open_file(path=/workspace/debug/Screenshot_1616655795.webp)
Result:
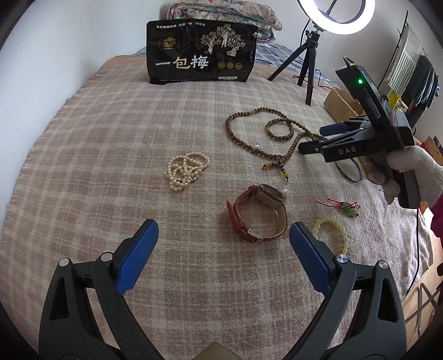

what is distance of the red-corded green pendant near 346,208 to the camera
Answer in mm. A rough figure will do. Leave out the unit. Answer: 193
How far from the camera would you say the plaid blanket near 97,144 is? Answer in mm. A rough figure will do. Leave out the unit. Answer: 192
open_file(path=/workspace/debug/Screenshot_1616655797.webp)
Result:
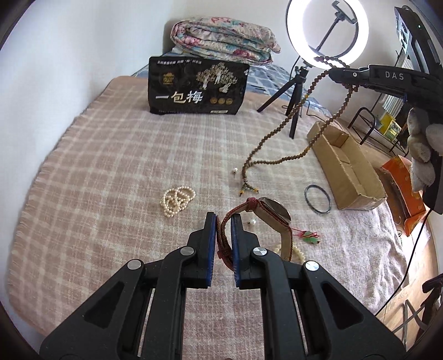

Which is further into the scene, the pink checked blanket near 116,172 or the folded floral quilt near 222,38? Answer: folded floral quilt
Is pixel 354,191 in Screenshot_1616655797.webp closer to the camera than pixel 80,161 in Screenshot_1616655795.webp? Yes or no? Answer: No
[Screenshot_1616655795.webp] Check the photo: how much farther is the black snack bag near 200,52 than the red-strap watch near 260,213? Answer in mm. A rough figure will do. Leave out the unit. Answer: 113
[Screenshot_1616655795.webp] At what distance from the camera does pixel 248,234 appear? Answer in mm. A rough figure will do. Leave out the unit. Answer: 148
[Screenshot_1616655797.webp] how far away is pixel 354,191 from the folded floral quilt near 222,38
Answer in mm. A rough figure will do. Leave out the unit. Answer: 1127
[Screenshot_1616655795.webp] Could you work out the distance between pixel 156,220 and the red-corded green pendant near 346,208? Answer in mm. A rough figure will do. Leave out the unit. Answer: 243
